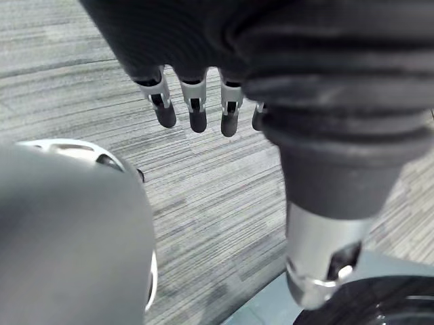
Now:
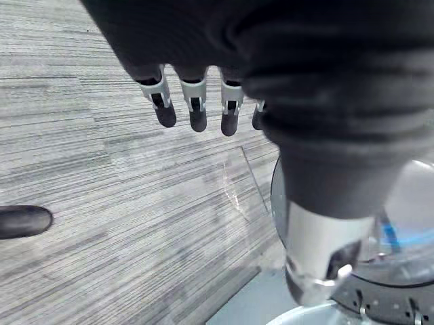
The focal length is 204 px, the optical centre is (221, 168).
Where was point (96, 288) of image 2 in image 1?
[180, 244]
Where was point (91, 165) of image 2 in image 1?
[170, 140]
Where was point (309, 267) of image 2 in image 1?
on the gripper
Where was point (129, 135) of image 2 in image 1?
hidden
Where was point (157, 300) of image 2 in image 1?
[227, 260]
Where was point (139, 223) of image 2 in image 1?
[210, 193]
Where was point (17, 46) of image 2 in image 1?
hidden
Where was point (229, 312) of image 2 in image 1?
hidden
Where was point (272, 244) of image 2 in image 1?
hidden
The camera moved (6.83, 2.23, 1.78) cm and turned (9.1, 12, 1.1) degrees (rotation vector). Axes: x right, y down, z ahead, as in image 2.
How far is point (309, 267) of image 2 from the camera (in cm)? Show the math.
Same point in image 1: it moves with the camera, so can't triangulate
Depth ≈ 9.3 cm
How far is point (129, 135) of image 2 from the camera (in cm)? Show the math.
Same point in image 1: hidden, so can't triangulate
Depth ≈ 60.8 cm
